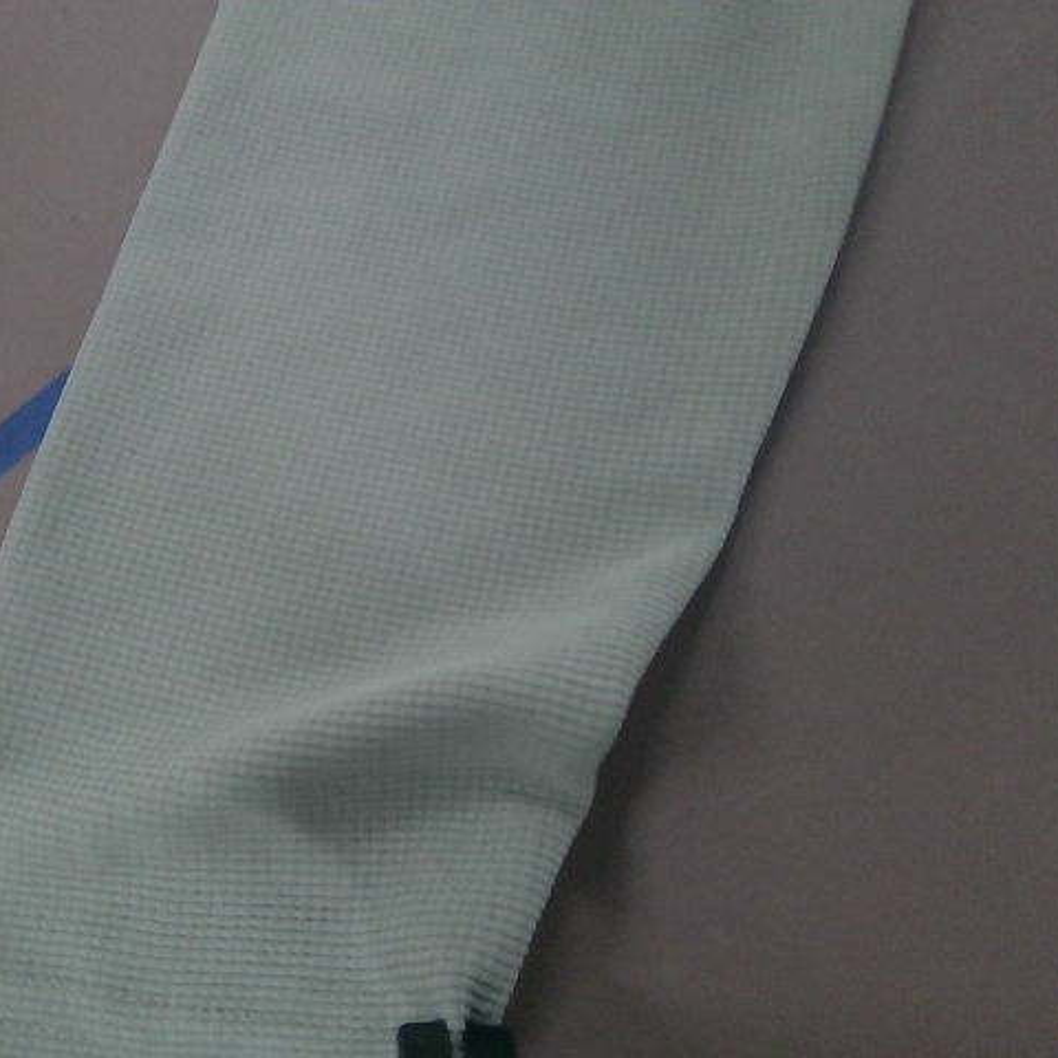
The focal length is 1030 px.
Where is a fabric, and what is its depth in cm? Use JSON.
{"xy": [463, 287], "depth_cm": 20.8}
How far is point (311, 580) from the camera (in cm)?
19.3
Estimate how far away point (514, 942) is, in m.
0.165
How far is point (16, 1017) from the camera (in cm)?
17.7
